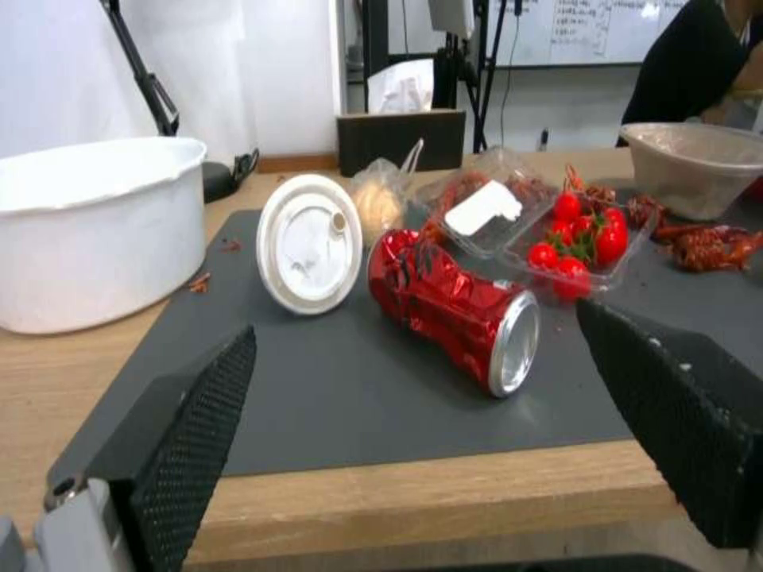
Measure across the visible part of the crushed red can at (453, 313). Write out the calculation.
True span ≈ 13.4 cm
Endpoints: (369, 271), (534, 355)
Apparent span = √((534 − 369)² + (355 − 271)²) = 185 px
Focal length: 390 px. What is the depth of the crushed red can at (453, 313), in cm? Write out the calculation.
Distance from the camera = focal length × true span ÷ apparent span = 390 × 13.4 ÷ 185 = 28.2 cm
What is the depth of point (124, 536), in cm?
7.0
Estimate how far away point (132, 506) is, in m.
0.069
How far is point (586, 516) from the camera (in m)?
0.206
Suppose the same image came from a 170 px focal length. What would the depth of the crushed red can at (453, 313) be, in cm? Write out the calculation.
Distance from the camera = focal length × true span ÷ apparent span = 170 × 13.4 ÷ 185 = 12.3 cm
